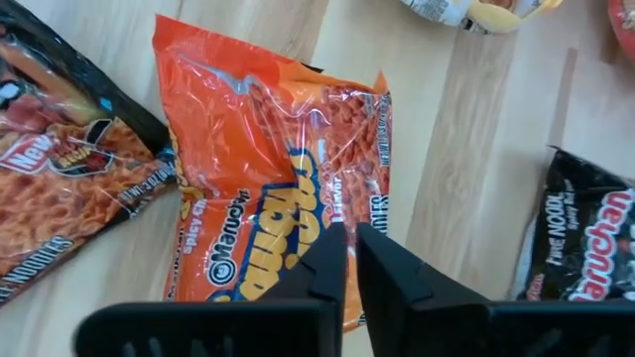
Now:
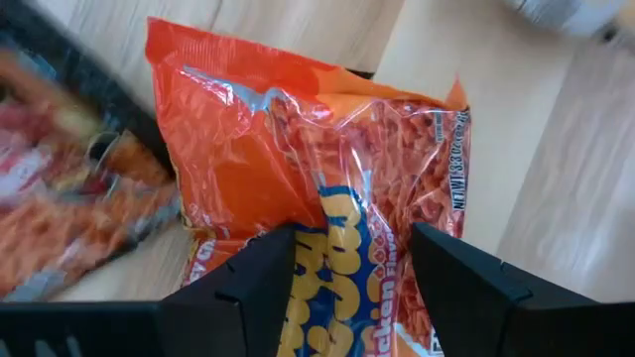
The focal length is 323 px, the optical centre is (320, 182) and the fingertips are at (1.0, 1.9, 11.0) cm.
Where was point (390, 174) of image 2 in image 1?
[337, 141]
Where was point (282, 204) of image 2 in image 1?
[259, 166]
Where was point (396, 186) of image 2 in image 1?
[342, 150]
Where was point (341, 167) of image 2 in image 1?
[303, 136]
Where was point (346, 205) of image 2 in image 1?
[307, 163]
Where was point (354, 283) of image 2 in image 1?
[315, 216]
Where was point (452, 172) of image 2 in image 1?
[380, 139]
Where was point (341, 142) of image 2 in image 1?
[302, 118]
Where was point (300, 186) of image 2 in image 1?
[272, 151]
